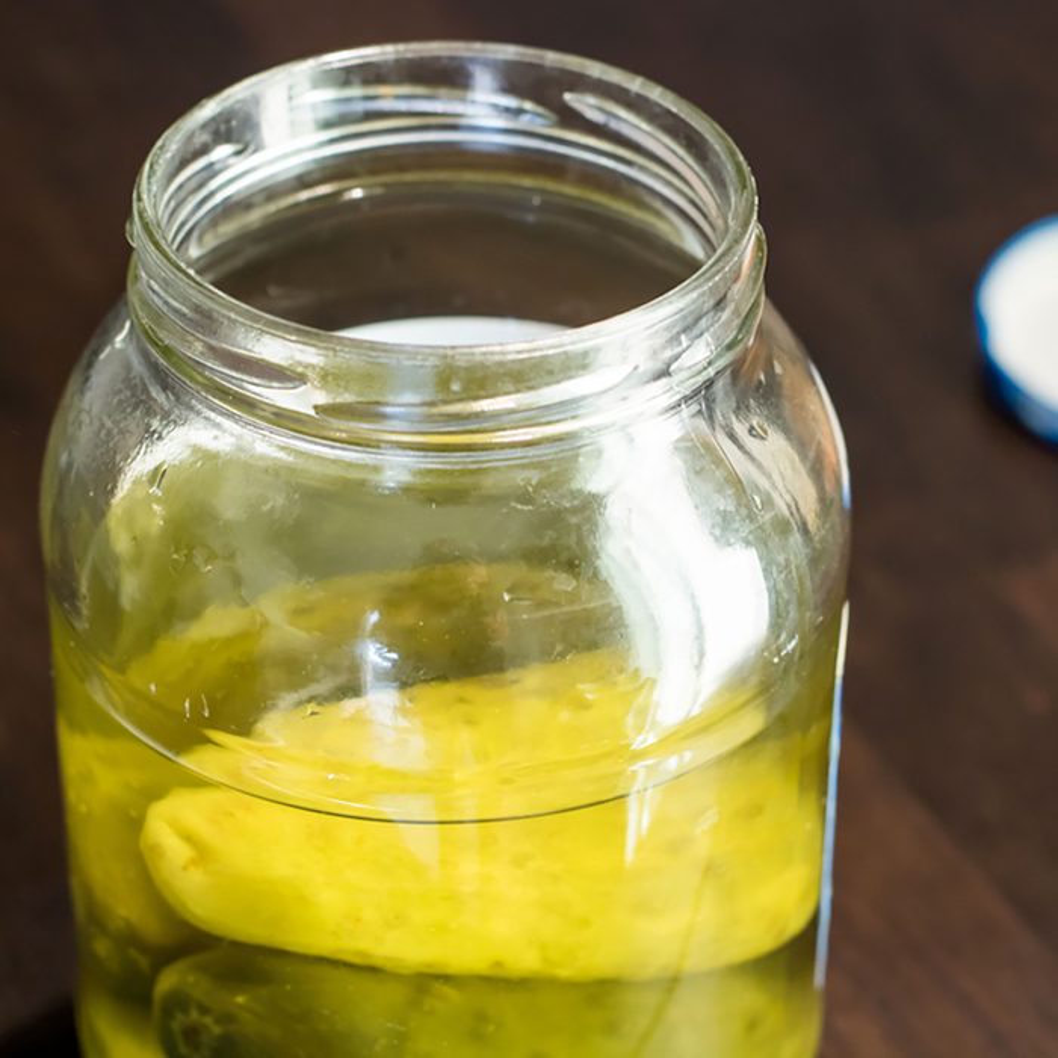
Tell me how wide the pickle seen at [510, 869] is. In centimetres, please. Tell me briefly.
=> Width-wise, the pickle seen at [510, 869] comes in at 3.9 cm.
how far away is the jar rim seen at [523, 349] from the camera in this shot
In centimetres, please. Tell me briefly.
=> Looking through the camera, the jar rim seen at [523, 349] is about 33.8 cm away.
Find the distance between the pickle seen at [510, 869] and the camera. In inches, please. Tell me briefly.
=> Seen from the camera, the pickle seen at [510, 869] lies at a depth of 14.3 in.
